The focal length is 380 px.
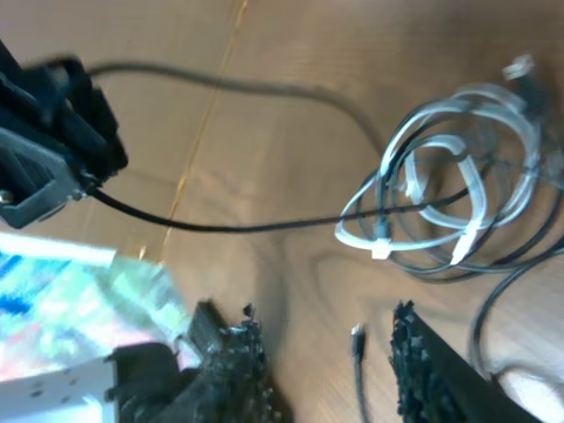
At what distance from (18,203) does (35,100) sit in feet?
0.15

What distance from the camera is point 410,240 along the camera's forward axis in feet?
1.11

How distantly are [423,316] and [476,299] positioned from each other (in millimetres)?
50

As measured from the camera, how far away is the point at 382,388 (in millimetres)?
329

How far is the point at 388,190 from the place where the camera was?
0.38 metres

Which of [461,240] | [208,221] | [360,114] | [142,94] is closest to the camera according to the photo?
[461,240]

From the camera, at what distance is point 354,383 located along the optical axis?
35.8cm

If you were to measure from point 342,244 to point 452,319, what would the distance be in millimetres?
154

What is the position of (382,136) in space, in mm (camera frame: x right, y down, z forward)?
(109, -80, 402)

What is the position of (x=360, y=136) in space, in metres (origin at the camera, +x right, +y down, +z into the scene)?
(0.091, -0.086, 0.433)

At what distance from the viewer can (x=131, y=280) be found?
98.6 centimetres

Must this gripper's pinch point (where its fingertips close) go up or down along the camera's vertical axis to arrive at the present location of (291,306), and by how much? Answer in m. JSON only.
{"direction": "down", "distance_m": 0.082}

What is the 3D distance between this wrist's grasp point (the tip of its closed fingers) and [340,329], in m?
0.31

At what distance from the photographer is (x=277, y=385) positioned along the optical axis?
18.04 inches

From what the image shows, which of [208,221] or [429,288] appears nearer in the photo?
[429,288]

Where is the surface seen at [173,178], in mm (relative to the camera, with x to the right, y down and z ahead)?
(-259, -81, 945)

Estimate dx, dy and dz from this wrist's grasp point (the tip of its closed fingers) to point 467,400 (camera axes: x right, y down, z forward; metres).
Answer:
(0.020, -0.005, -0.038)

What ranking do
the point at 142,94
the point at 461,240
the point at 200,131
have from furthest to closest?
the point at 200,131, the point at 142,94, the point at 461,240

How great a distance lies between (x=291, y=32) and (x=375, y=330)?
521 mm

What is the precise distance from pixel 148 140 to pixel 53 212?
76.2 centimetres

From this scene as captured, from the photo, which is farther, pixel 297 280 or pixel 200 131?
pixel 200 131

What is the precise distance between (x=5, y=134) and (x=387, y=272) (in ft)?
0.98

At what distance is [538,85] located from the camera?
0.27 metres

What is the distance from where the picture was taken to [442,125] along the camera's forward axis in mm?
338

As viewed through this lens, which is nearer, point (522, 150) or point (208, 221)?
point (522, 150)

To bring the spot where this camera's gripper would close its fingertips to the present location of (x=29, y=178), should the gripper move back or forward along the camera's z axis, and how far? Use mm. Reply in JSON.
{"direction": "forward", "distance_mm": 77}

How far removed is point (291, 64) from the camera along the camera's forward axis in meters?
0.62
